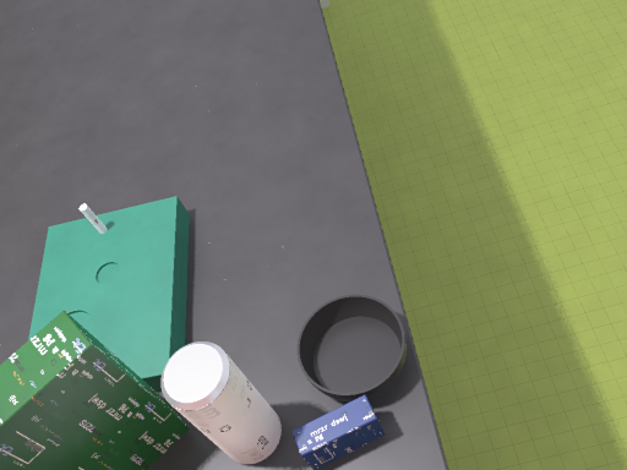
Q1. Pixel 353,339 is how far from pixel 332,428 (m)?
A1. 0.099 m.

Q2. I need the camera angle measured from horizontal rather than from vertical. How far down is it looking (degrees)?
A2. 52 degrees.

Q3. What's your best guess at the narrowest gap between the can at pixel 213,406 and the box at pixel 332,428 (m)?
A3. 0.021 m.

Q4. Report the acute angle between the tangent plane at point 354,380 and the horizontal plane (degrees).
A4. 0 degrees.

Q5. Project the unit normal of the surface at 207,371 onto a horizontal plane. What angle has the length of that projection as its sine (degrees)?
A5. 0 degrees.

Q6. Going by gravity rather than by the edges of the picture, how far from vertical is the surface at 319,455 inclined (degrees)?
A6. 0 degrees.

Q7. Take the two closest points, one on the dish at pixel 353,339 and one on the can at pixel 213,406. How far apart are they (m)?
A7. 0.039 m.

